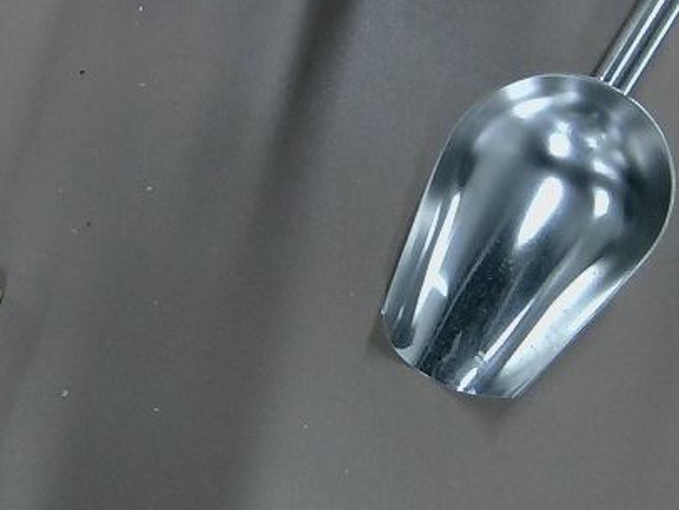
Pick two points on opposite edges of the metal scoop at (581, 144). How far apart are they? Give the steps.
True size ≈ 8.6 cm
Opposite edges: (511, 84), (666, 217)
Apparent size = √((666 − 511)² + (217 − 84)²) = 204 px
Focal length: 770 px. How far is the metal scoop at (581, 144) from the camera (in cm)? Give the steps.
Depth = focal length × true size ÷ apparent size = 770 × 8.6 ÷ 204 = 32.5 cm
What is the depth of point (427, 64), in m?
0.384
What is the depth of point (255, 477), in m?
0.355
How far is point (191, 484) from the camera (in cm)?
35.5
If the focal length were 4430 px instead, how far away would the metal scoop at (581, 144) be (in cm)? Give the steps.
Depth = focal length × true size ÷ apparent size = 4430 × 8.6 ÷ 204 = 186.8 cm
